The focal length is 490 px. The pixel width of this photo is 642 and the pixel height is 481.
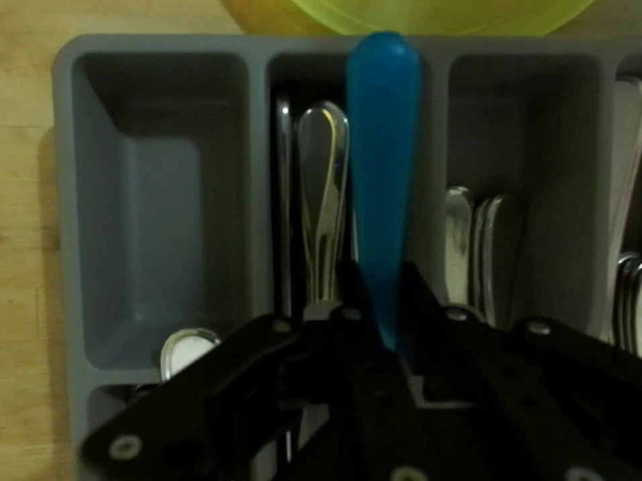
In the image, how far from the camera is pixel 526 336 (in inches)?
4.75

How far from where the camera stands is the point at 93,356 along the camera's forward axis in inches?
6.58

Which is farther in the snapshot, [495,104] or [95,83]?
[495,104]

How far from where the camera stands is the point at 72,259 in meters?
0.162

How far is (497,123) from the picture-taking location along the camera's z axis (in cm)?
22.2

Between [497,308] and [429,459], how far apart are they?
0.518 feet

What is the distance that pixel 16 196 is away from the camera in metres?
0.202

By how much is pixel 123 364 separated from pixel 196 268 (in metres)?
0.053

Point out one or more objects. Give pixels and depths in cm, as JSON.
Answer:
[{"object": "grey divided cutlery tray", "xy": [159, 214], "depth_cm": 20.4}, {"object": "blue plastic knife", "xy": [383, 134], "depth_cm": 13.4}]

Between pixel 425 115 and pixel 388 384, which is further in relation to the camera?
pixel 425 115

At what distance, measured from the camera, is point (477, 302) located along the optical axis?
0.218 meters

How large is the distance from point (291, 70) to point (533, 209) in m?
0.119

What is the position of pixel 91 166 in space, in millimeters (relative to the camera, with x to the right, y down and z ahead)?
(-83, -27, 172)

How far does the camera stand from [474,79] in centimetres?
19.9

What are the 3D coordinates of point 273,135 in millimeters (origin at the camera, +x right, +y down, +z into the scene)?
(-18, -39, 181)

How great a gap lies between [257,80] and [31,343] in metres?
0.152

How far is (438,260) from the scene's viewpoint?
0.597ft

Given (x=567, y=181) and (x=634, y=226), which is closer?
(x=567, y=181)
